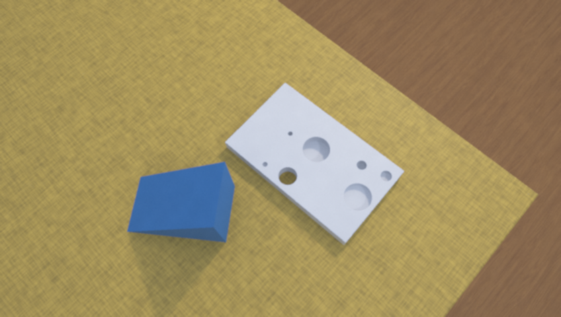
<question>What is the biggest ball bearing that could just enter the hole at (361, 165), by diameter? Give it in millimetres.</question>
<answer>12</answer>
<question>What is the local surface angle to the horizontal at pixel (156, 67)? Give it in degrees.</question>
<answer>0</answer>
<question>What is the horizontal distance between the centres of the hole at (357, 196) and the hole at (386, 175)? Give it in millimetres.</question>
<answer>43</answer>
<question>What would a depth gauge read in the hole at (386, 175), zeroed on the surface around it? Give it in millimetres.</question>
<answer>6</answer>
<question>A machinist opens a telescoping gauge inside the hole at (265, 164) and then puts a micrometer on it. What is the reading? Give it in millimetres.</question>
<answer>6</answer>
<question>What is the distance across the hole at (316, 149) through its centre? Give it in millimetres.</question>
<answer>34</answer>
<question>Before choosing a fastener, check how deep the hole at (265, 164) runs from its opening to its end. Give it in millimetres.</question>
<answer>4</answer>
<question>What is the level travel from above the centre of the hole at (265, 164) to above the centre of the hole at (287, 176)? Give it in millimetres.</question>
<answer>31</answer>
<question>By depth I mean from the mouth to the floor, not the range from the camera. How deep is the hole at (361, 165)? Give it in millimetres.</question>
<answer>9</answer>
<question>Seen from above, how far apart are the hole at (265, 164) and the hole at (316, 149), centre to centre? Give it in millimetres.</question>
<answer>65</answer>
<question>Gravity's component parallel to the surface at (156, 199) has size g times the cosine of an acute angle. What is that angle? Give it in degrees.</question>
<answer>55</answer>
